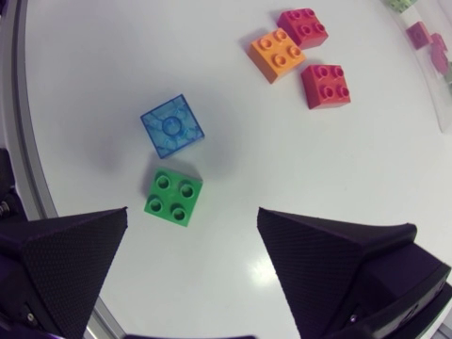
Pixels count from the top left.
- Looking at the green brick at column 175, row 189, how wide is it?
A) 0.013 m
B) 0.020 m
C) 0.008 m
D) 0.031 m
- D) 0.031 m
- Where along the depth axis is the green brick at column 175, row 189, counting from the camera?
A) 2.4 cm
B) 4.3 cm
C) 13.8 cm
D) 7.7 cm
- C) 13.8 cm
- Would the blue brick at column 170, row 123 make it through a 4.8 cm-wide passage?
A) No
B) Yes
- B) Yes
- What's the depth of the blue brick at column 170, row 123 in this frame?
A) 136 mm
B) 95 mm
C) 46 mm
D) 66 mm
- A) 136 mm
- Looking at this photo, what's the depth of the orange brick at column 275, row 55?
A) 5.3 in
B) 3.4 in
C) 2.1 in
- A) 5.3 in
